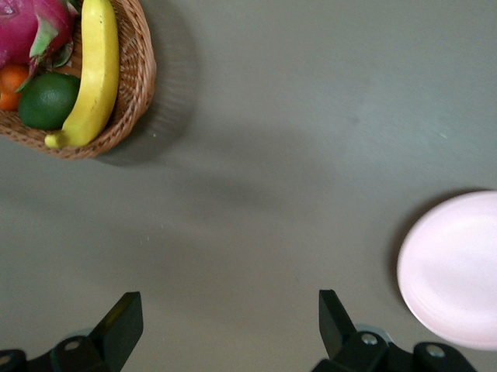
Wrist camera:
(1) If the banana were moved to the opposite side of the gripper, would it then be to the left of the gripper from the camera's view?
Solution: no
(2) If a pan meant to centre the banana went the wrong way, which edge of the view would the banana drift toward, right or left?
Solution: left
